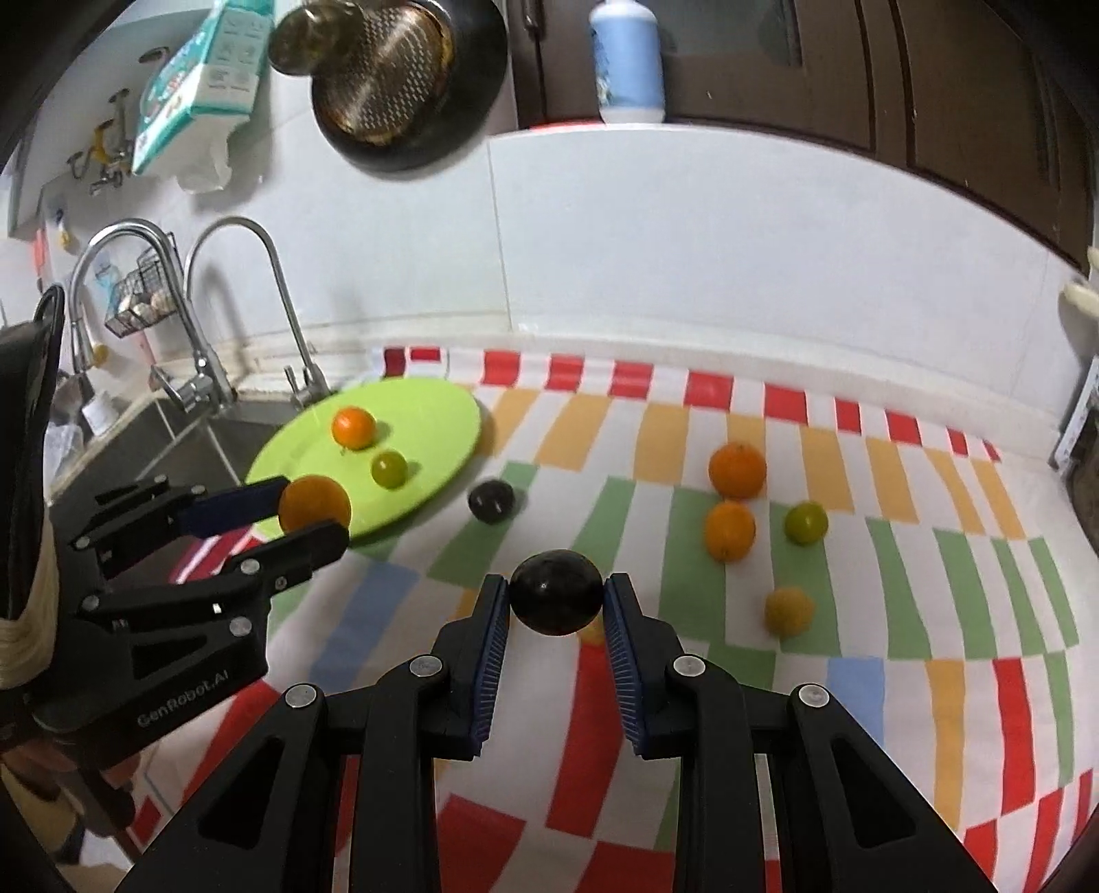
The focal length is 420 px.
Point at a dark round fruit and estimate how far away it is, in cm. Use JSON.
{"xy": [555, 590], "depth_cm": 11.6}
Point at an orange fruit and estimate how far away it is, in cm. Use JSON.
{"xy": [738, 466], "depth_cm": 26.2}
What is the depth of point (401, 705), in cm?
6.5
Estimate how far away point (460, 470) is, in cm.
32.3
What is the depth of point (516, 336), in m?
0.42
